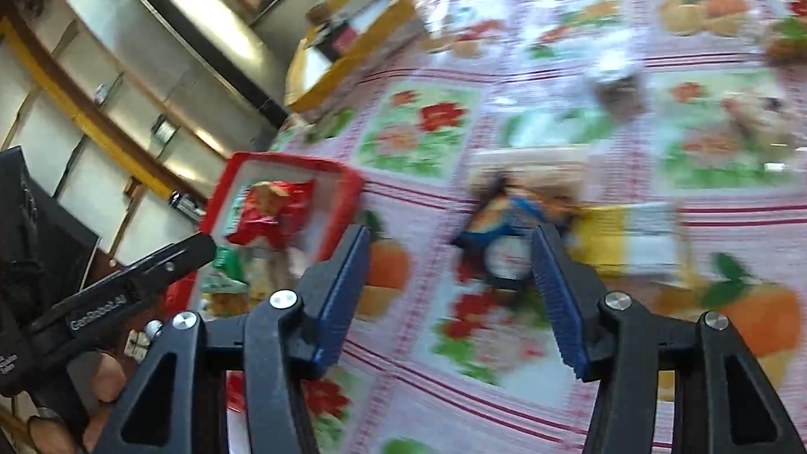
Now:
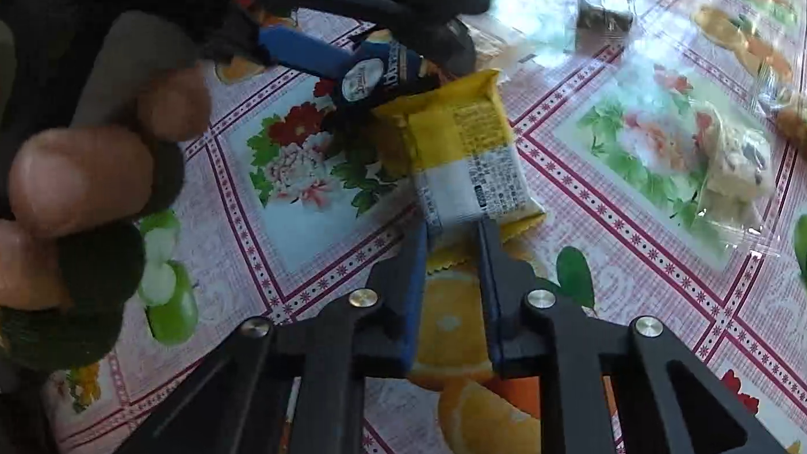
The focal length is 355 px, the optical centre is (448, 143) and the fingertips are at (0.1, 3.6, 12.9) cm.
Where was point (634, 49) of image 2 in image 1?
[649, 89]
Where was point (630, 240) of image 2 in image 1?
[742, 220]
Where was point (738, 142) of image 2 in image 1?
[759, 105]
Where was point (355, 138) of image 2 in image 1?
[524, 295]
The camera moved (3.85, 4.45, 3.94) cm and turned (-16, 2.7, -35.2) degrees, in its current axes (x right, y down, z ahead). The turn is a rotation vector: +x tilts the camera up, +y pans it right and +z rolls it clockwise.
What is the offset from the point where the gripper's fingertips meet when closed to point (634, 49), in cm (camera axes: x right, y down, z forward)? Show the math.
Same point in image 1: (649, 89)
Lens distortion: too large to triangulate
Depth by eye ≈ 17.8 cm
Right of the camera ≈ 10.6 cm
Down from the camera ≈ -5.4 cm
Offset = (right, down, depth) − fingertips = (10.6, -5.4, 17.8) − (0.1, 3.6, 12.9) = (10.5, -9.0, 4.9) cm
Between the fingers? no
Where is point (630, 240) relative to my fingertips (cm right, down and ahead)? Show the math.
Same point in image 1: (742, 220)
Lens distortion: too large to triangulate
Depth by eye ≈ 11.9 cm
Right of the camera ≈ 6.9 cm
Down from the camera ≈ 3.7 cm
Offset = (right, down, depth) − fingertips = (6.9, 3.7, 11.9) − (0.1, 3.6, 12.9) = (6.8, 0.1, -1.0) cm
Between the fingers? no
